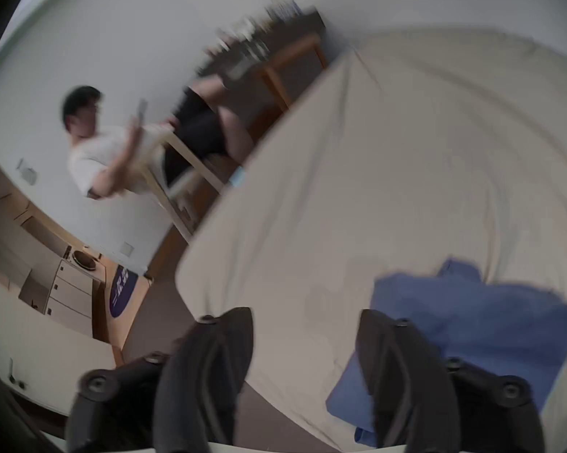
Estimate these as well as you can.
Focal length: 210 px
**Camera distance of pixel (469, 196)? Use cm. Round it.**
21 centimetres

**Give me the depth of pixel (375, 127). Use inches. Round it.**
15 inches

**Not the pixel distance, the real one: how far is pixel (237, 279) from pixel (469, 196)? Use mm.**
413 millimetres

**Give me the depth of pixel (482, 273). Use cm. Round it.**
16 centimetres

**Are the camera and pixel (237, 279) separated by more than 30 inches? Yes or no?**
No

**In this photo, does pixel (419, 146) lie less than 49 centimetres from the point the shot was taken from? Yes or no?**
Yes

